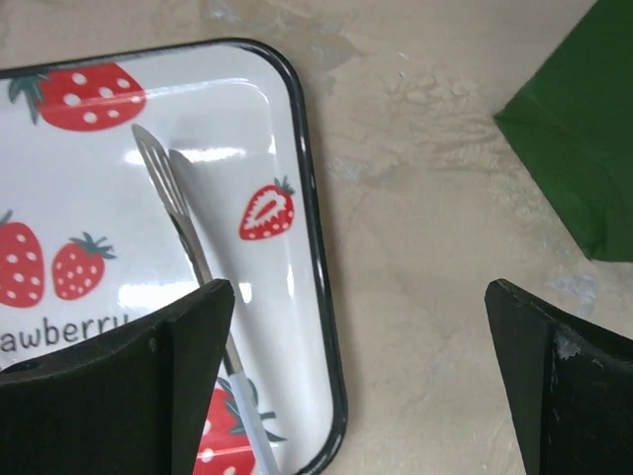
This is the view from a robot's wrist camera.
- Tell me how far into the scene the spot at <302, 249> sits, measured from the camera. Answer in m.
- 0.260m
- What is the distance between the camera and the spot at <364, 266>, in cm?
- 25.8cm
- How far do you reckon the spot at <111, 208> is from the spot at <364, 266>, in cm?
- 16.1cm
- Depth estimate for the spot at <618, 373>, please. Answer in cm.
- 6.8cm
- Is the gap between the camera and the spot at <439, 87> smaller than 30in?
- Yes
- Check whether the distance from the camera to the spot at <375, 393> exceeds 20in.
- No
